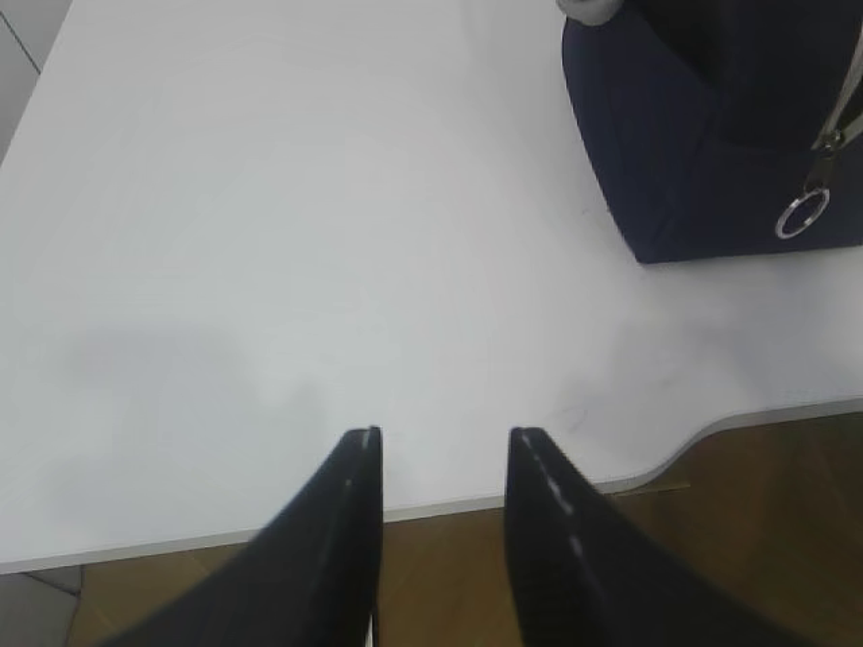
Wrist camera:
how far forward must the claw go to be level with the zipper seen at [834, 138]
[cm]
About 19.7cm.
Which gripper-frame move puts the fingers right at the bag seen at [718, 107] (cm)?
12.1cm to the right, 4.7cm up and 20.1cm forward to get there.
Which way should the end effector shift to line up with the zipper seen at [834, 138], left or right?
Right!
